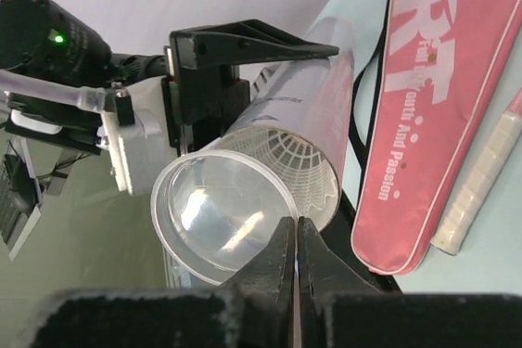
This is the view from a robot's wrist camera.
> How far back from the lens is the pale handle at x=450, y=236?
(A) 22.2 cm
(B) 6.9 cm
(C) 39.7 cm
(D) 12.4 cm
C
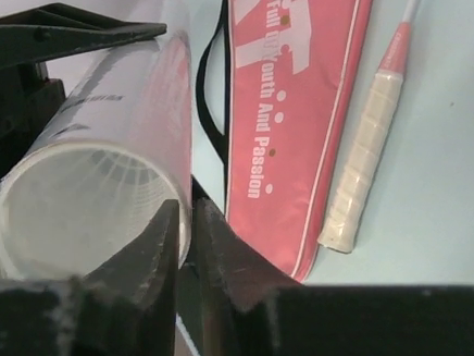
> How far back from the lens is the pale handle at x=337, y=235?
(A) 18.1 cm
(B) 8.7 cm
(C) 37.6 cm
C
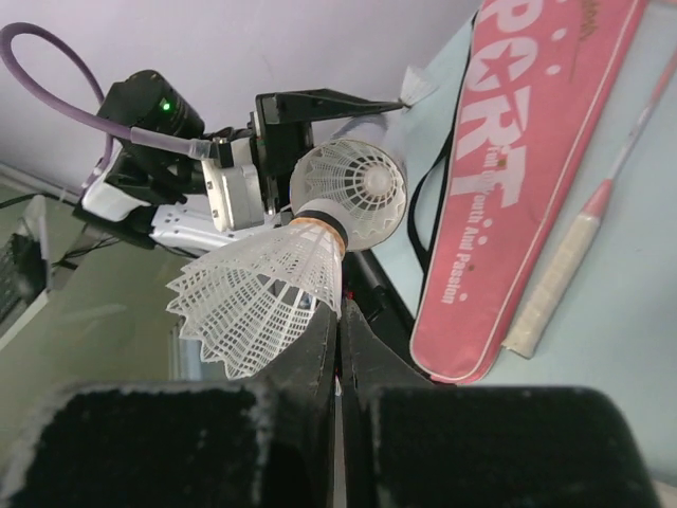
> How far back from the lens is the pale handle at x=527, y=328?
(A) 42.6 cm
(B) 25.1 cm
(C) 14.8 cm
A
